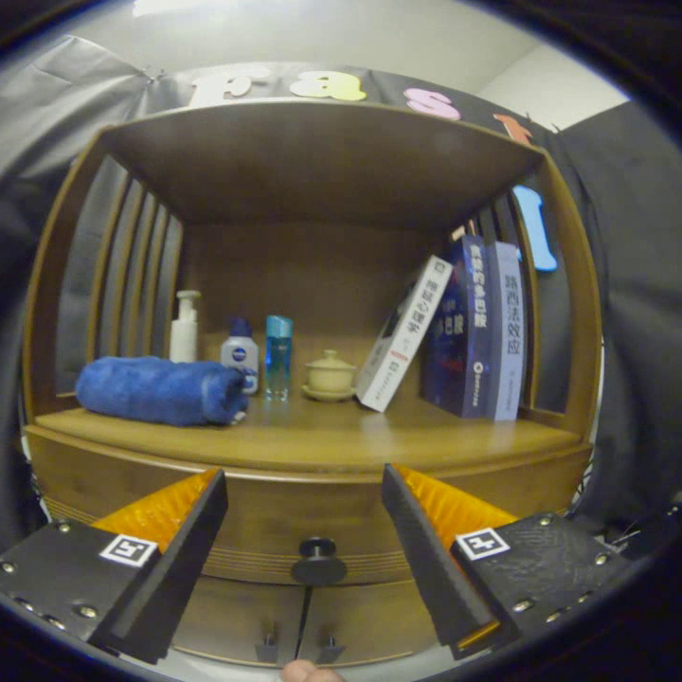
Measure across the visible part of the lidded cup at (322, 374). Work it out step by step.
Real size ≈ 7.2 cm
Edges: (305, 374), (354, 376)
Size in pixels = √((354 − 305)² + (376 − 374)²) = 49 px
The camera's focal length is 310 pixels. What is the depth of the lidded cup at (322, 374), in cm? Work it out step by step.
Depth = focal length × real size ÷ size in pixels = 310 × 7.2 ÷ 49 = 45.6 cm
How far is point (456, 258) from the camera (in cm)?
37.3
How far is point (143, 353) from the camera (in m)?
0.435
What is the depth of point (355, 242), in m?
0.554
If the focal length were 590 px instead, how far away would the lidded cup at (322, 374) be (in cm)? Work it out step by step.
Depth = focal length × real size ÷ size in pixels = 590 × 7.2 ÷ 49 = 86.7 cm
